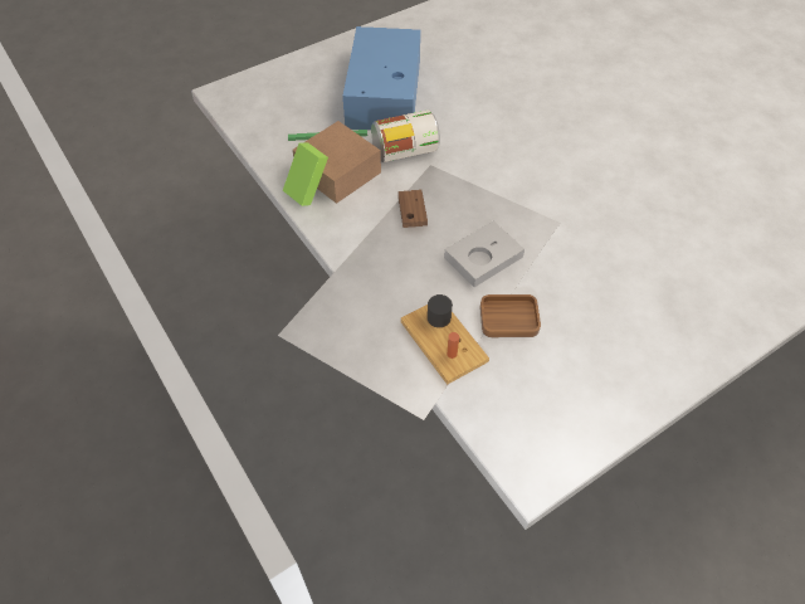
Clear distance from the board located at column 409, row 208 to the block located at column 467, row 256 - 7.1 centimetres
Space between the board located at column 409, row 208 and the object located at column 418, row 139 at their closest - 7.2 centimetres
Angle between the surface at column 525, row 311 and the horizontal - 0 deg
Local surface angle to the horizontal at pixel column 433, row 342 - 0 deg
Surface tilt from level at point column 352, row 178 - 89 deg
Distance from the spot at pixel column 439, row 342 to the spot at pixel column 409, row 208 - 27.6 centimetres
